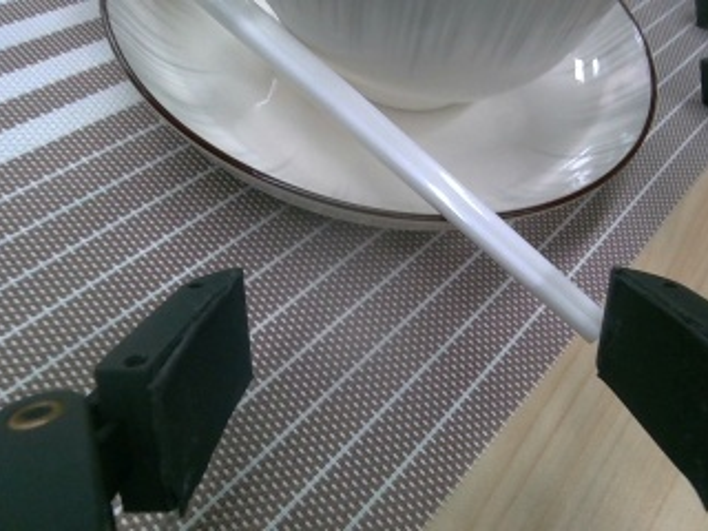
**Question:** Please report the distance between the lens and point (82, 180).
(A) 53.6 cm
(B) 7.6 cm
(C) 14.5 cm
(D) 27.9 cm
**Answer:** (C)

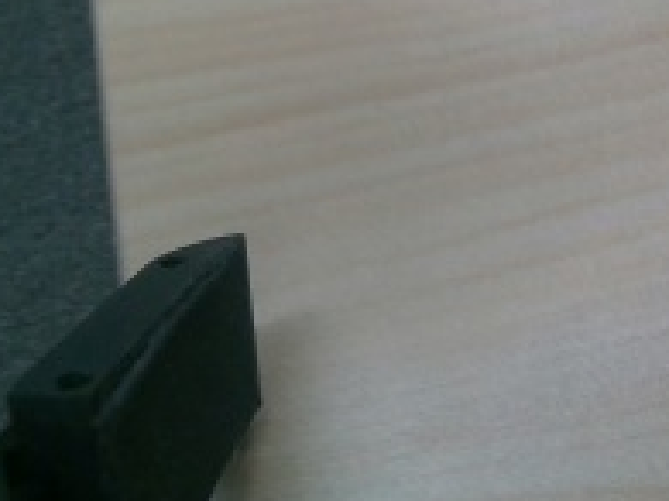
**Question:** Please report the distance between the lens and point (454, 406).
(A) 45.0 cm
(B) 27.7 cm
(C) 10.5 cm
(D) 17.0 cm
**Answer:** (C)

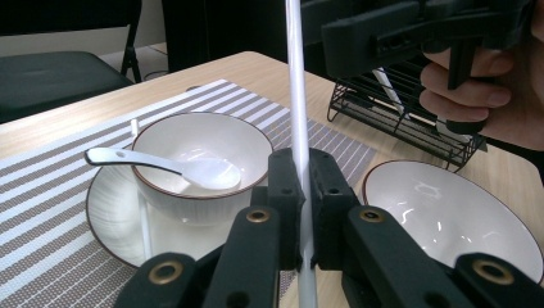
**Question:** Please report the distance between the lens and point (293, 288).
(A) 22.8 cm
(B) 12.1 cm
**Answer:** (A)

